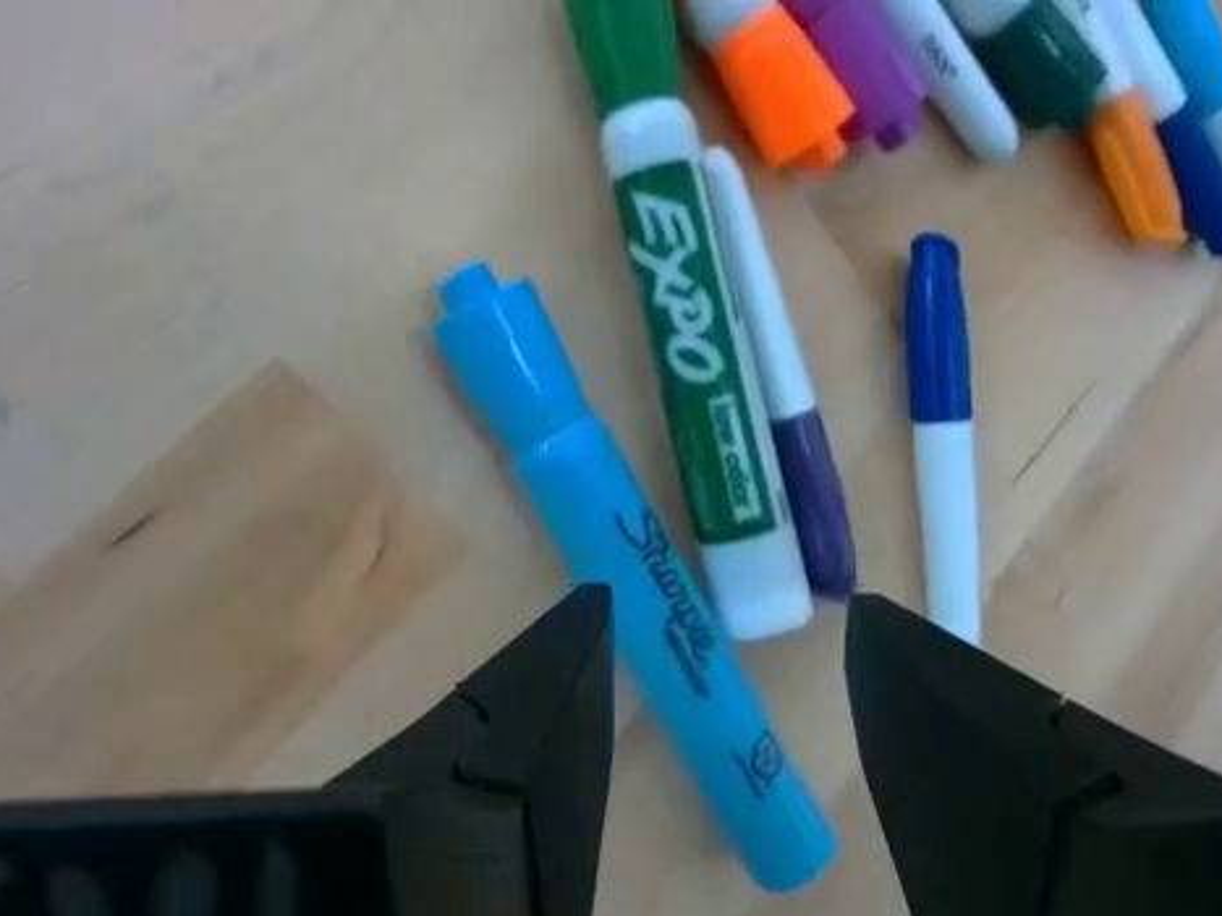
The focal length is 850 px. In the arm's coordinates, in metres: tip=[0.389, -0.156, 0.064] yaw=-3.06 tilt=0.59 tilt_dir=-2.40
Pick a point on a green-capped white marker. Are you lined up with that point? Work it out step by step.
Green-capped white marker: at (752, 616)
Going straight down, the gripper lands at: (637, 598)
Offset right in the image ≈ 0.023 m
Offset up in the image ≈ -0.004 m
Image right, in the arm's axes = (cos(yaw), sin(yaw)) = (cos(-3.06), sin(-3.06)) = (-0.997, -0.082)
Image up, in the arm's axes = (-sin(yaw), cos(yaw)) = (0.082, -0.997)
Move = offset right × image right + offset up × image up = 0.023 × (-0.997, -0.082) + (-0.004) × (0.082, -0.997) = (-0.023, 0.002) m
Target = tip + move = (0.389, -0.156) + (-0.023, 0.002) = (0.366, -0.154) m
Distance to move = √((-0.023)² + 0.002²) = 0.023 m
Lined up (within 0.02 m)? 0.023 ≥ 0.02, so no
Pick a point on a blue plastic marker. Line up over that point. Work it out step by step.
Blue plastic marker: at (495, 338)
Going straight down, the gripper lands at: (637, 598)
Offset right in the image ≈ -0.022 m
Offset up in the image ≈ 0.041 m
Image right, in the arm's axes = (cos(yaw), sin(yaw)) = (cos(-3.06), sin(-3.06)) = (-0.997, -0.082)
Image up, in the arm's axes = (-sin(yaw), cos(yaw)) = (0.082, -0.997)
Move = offset right × image right + offset up × image up = -0.022 × (-0.997, -0.082) + 0.041 × (0.082, -0.997) = (0.025, -0.039) m
Target = tip + move = (0.389, -0.156) + (0.025, -0.039) = (0.414, -0.195) m
Distance to move = √(0.025² + (-0.039)²) = 0.046 m
Lined up to begin with (within 0.02 m)? 0.046 ≥ 0.02, so no
